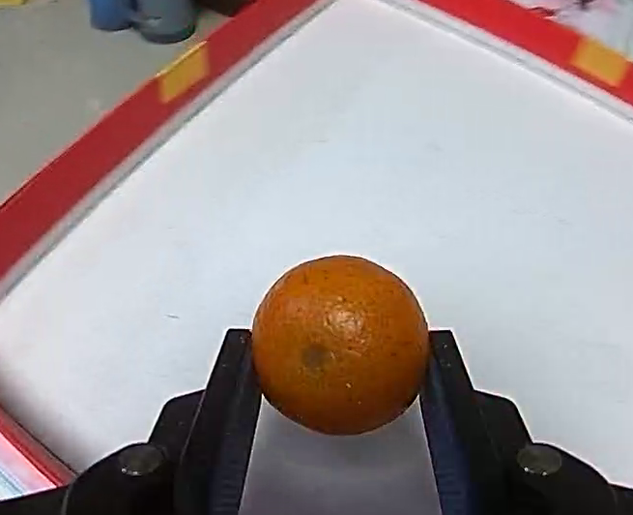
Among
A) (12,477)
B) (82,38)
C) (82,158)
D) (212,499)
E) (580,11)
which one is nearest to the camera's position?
(212,499)

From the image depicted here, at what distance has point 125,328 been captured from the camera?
16.6 cm

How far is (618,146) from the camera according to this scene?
0.777ft

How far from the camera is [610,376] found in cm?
17.3

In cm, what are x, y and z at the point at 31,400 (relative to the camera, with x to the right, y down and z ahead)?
(-7.9, 4.1, 15.0)

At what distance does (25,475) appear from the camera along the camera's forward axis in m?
0.14

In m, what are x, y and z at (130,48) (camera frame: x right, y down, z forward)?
(-0.496, -0.539, 1.452)

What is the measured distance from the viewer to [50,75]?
4.513 feet

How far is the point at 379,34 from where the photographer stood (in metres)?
0.26

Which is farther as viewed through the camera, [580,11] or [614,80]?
[580,11]

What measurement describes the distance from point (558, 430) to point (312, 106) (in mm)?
147

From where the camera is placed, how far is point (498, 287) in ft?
0.62

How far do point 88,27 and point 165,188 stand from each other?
5.103 ft

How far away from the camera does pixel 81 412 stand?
15.1 centimetres

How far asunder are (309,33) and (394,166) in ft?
0.28

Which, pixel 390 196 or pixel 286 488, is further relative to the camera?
pixel 390 196

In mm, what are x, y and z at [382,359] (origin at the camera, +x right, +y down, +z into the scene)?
(11, 18, 103)

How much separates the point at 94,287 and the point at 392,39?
0.17m

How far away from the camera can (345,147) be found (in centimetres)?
21.5

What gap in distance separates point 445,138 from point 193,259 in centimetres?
10.9

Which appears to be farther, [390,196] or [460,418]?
[390,196]

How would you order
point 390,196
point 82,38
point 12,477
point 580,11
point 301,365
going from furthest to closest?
point 82,38 → point 580,11 → point 390,196 → point 12,477 → point 301,365

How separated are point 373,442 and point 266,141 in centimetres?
11.3
